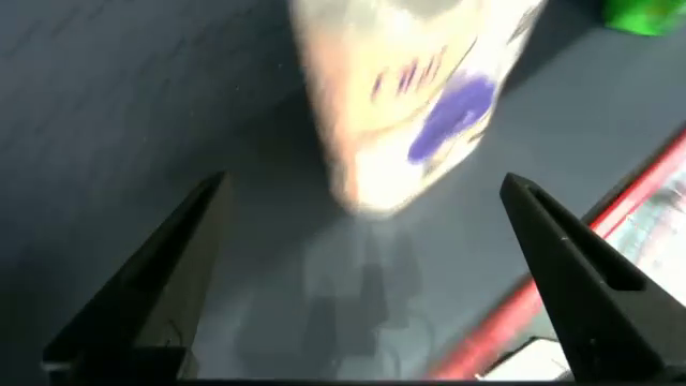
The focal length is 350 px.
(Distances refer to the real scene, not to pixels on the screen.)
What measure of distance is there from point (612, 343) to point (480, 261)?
0.233 metres

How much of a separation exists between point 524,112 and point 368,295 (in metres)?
0.250

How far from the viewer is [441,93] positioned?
213 millimetres

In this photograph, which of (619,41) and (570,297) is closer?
(570,297)

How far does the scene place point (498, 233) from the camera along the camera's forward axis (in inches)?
12.08

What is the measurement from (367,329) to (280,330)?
0.229 feet

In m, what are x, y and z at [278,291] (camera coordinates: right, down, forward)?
(-0.054, 0.078, 0.301)

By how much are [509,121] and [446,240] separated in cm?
15.1

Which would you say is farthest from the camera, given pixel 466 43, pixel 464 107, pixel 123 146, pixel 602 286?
pixel 123 146

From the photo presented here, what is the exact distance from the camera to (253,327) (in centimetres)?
28.8

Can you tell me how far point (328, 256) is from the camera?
31.1cm

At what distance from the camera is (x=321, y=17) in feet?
0.529

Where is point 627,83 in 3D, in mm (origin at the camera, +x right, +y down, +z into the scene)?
(302, -122, 371)

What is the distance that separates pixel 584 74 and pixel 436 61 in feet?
0.980

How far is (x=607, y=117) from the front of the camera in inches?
13.87

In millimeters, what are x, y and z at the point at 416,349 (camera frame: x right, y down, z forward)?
(57, 115, 270)

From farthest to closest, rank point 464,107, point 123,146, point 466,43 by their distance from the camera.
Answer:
point 123,146 → point 464,107 → point 466,43

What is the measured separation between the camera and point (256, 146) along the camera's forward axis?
365 millimetres

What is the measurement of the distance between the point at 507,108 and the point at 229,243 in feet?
1.022

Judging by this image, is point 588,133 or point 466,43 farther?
point 588,133

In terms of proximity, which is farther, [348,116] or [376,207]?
[376,207]

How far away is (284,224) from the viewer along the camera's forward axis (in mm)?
329

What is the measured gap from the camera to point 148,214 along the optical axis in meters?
0.343
